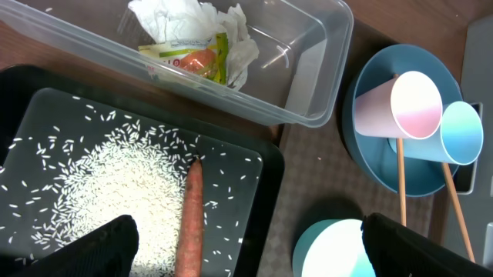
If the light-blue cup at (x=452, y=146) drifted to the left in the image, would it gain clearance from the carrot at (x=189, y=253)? no
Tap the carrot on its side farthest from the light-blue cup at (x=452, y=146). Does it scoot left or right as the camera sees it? right
